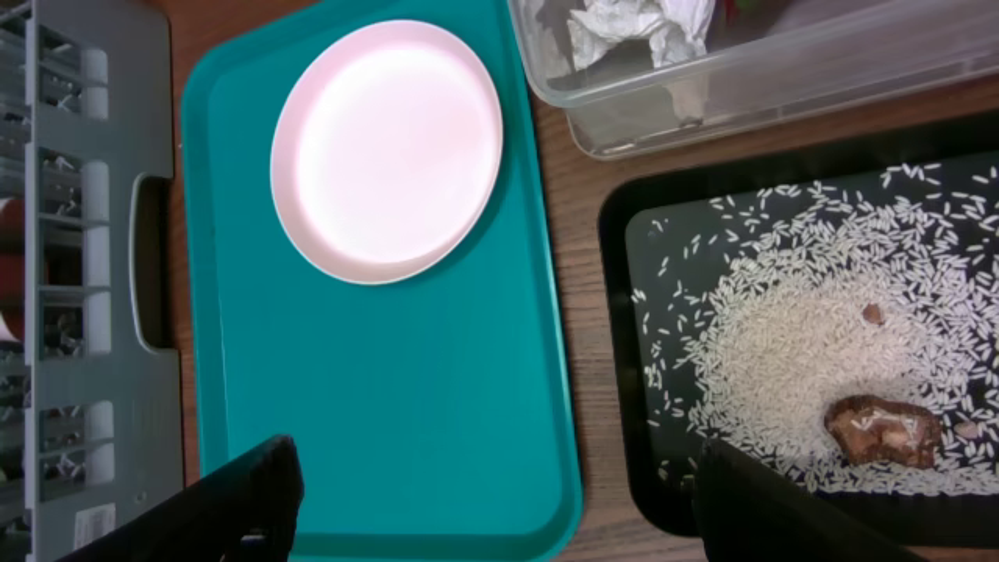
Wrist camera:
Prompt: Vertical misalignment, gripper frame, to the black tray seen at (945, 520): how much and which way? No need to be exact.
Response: down 14 centimetres

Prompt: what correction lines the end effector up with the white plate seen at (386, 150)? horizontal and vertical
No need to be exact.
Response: left 8 centimetres; up 0 centimetres

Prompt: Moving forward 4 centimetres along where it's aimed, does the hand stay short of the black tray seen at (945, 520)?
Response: yes

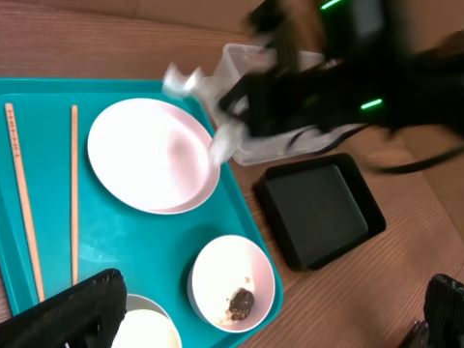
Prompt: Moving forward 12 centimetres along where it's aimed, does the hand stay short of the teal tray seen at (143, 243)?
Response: yes

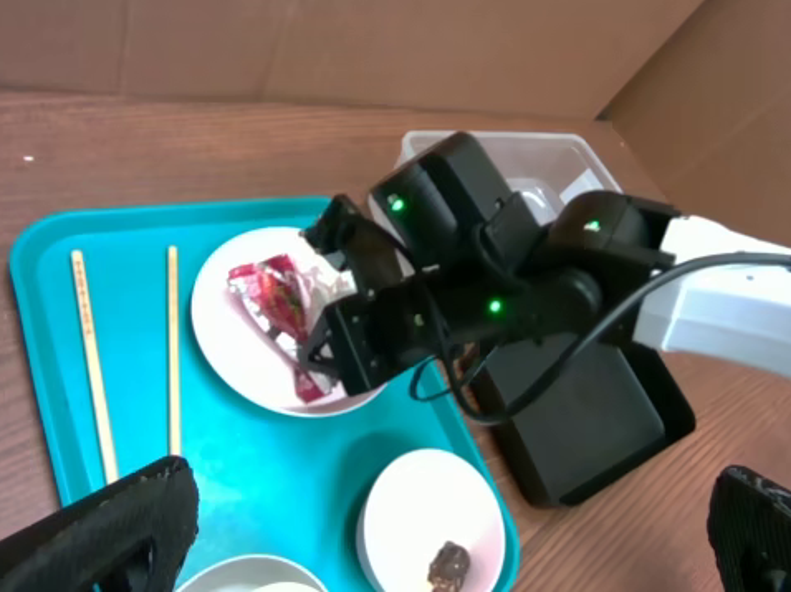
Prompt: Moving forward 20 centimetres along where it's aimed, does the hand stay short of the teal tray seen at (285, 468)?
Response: yes

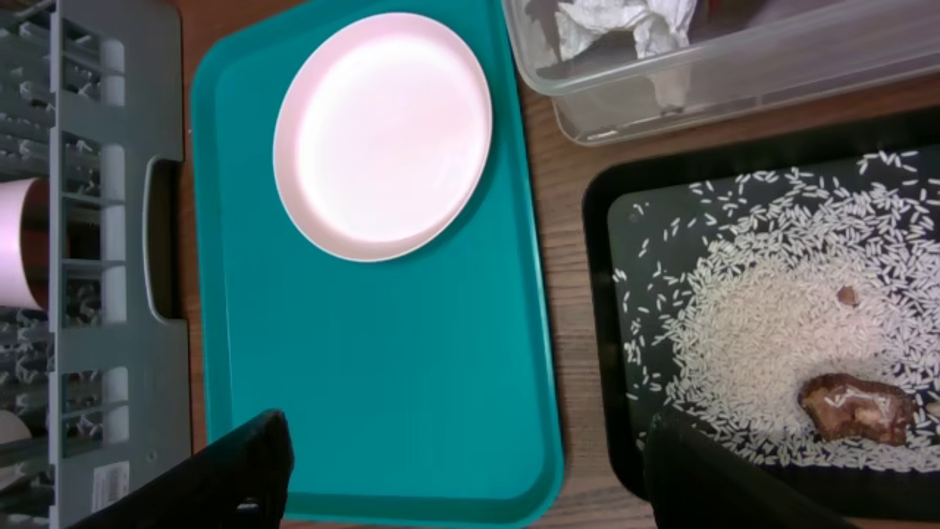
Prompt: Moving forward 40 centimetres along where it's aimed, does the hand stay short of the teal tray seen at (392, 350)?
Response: no

